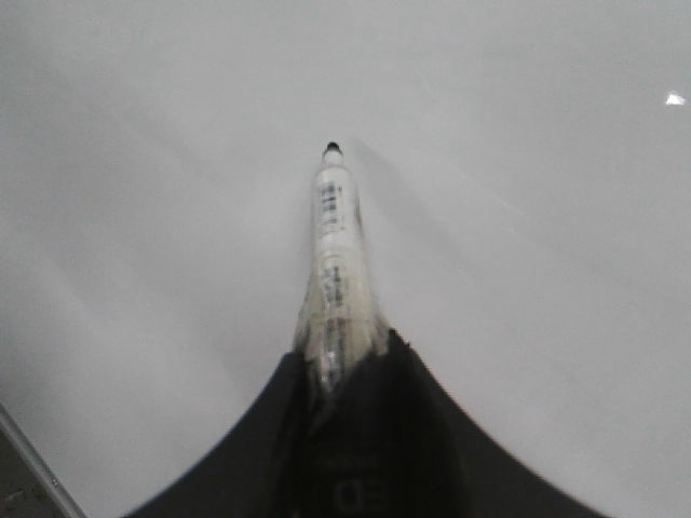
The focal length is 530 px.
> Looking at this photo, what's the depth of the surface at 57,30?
309 millimeters
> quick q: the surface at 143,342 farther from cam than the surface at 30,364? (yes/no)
no
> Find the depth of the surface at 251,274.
260 millimeters
